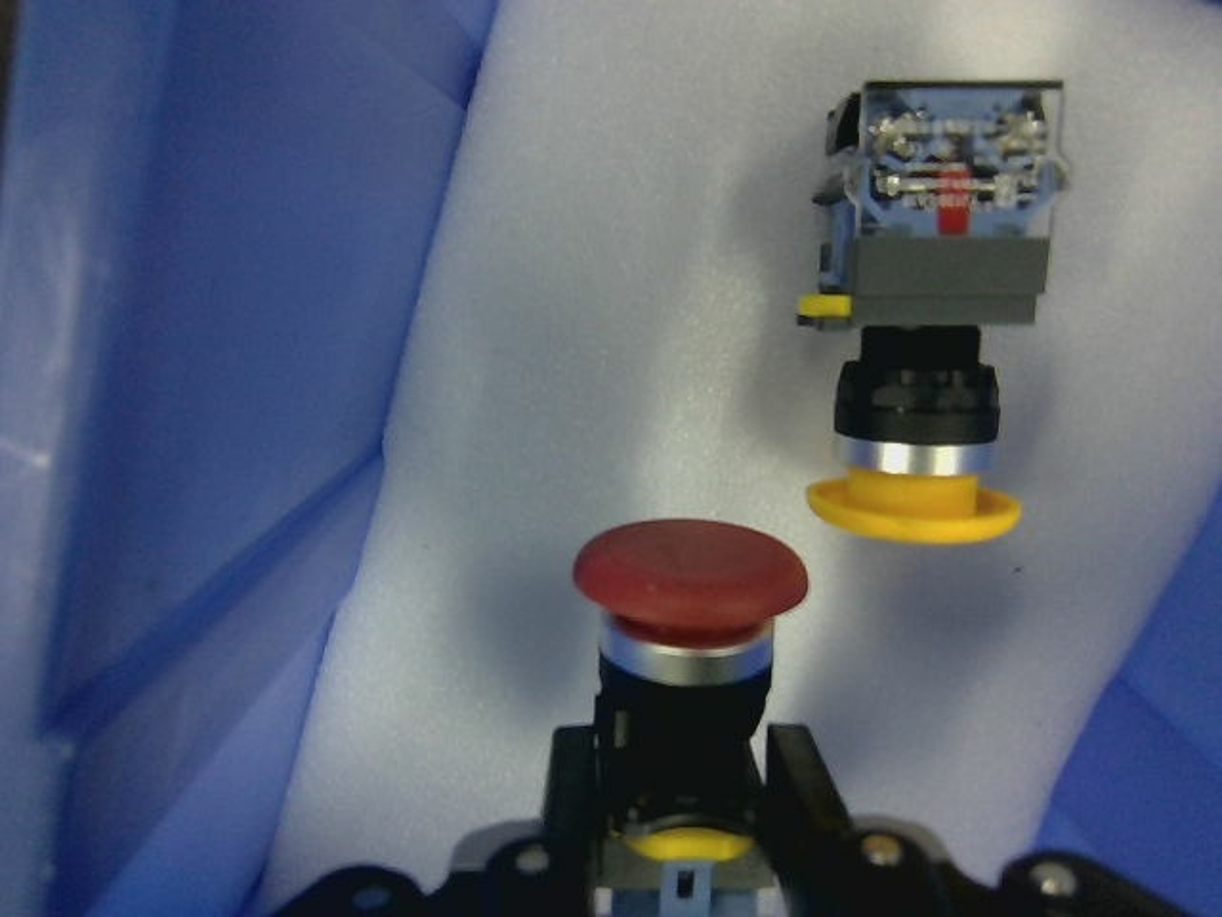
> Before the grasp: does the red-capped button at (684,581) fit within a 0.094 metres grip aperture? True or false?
true
